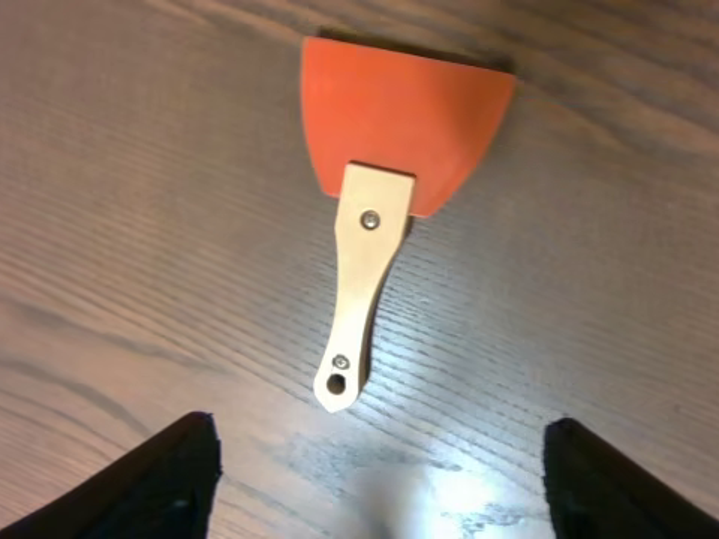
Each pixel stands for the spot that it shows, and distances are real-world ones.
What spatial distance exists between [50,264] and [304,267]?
16.9 centimetres

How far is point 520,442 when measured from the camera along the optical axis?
0.829ft

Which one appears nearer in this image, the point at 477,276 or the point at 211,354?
the point at 477,276

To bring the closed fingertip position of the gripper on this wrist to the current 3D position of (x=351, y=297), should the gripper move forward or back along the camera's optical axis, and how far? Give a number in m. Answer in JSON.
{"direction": "forward", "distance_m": 0.149}

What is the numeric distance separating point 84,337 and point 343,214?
0.196m

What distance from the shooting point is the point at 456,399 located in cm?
25.8

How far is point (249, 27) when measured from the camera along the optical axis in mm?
250

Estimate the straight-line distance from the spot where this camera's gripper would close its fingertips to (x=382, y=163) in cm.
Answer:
15.9

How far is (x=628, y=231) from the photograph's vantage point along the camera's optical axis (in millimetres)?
221

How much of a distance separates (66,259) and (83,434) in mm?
119

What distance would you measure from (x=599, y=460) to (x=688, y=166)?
19.2 centimetres

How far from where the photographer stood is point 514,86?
222mm

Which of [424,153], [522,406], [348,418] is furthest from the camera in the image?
[348,418]

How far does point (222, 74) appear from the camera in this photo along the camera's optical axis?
0.259m

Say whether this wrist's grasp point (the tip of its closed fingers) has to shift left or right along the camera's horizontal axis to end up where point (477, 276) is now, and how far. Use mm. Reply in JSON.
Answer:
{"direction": "right", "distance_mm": 55}

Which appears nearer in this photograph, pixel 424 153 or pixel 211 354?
pixel 424 153

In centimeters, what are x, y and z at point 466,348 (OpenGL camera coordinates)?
(5.6, -4.1, -25.1)

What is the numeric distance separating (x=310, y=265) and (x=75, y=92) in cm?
16.9

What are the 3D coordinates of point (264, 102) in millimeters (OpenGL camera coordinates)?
(-49, 87, -256)

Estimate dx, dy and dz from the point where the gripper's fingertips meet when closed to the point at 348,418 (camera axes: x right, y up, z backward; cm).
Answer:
(-1.0, -5.1, -18.1)

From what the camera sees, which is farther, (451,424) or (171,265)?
(171,265)

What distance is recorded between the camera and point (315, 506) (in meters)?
0.293

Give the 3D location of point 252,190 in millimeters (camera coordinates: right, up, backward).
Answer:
(-57, 42, -266)

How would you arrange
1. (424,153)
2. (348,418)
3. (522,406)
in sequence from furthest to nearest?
(348,418) → (522,406) → (424,153)

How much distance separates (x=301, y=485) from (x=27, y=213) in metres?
0.237

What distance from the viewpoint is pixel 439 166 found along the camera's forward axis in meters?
0.224

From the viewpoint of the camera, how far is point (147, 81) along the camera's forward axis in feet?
0.889
